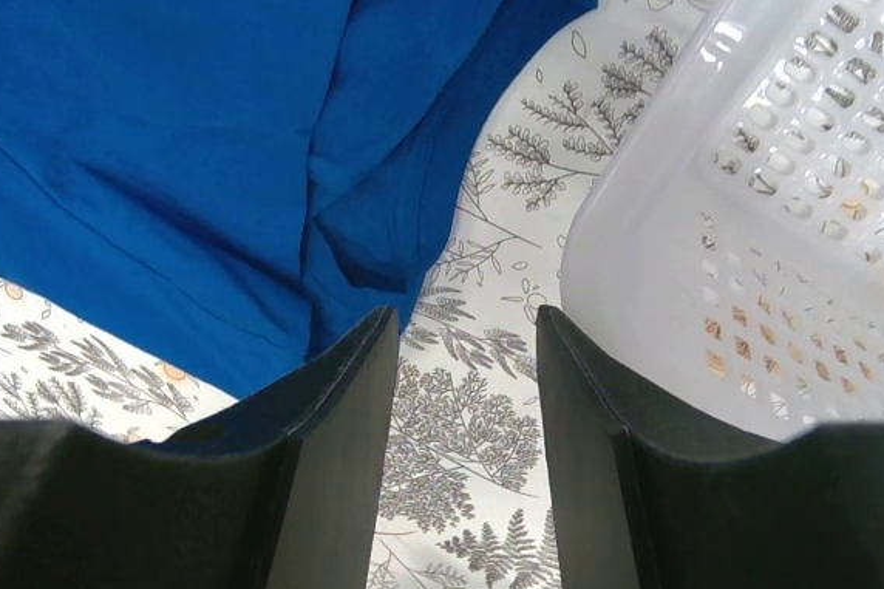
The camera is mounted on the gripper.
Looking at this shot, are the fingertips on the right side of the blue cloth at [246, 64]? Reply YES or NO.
YES
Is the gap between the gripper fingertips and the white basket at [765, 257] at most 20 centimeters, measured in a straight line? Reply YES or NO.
YES
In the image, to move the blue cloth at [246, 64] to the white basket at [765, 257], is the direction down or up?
down
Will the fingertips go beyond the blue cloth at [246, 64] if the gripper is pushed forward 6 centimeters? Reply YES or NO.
NO
